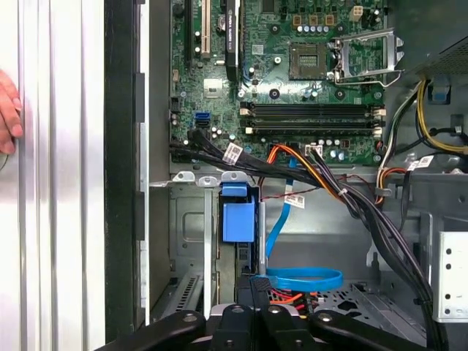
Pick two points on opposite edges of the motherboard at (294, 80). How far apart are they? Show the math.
Physical span: about 22.5 cm
Edges: (171, 79), (371, 82)
Span in pixels = sqrt((371 - 171)^2 + (82 - 79)^2) = 200 px
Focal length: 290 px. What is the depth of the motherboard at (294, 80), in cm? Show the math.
Depth = focal length * physical span / span in pixels = 290 * 22.5 / 200 = 32.6 cm
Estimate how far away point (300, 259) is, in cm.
35.4
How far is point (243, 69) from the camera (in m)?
0.325
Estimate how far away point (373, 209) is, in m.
0.263
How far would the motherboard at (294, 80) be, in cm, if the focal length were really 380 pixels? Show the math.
Depth = focal length * physical span / span in pixels = 380 * 22.5 / 200 = 42.8 cm
